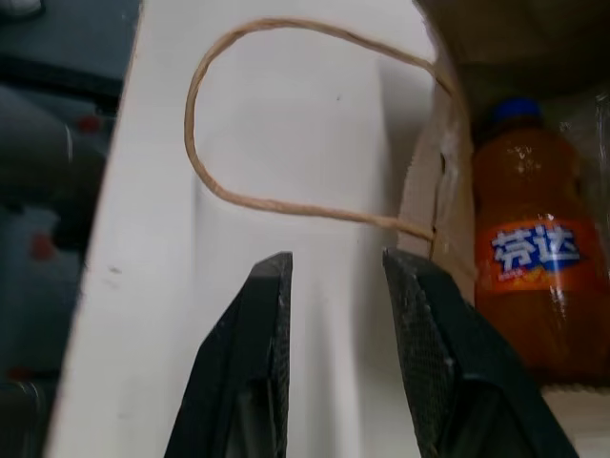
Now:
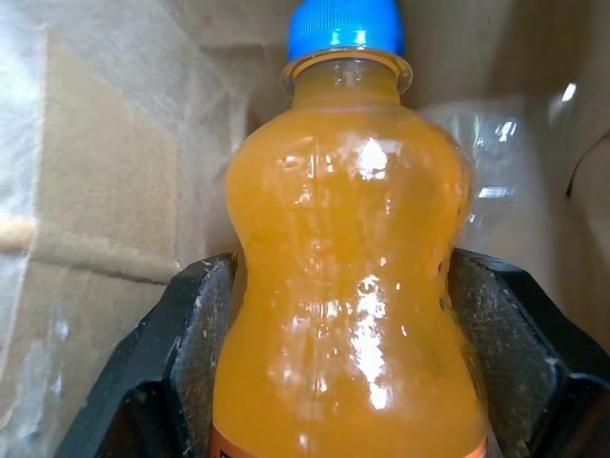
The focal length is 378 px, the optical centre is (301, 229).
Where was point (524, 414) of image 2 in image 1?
on the gripper
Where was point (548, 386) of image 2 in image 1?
on the gripper
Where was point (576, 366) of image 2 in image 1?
on the gripper
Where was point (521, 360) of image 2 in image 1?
on the gripper
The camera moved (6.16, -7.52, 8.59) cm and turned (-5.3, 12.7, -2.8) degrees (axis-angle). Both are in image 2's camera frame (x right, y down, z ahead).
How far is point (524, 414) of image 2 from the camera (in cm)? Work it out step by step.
In image 1: it moves with the camera, so can't triangulate
Depth by eye ≈ 6.7 cm
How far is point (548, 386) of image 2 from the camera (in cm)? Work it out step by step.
In image 1: it moves with the camera, so can't triangulate
Depth by eye ≈ 6.2 cm
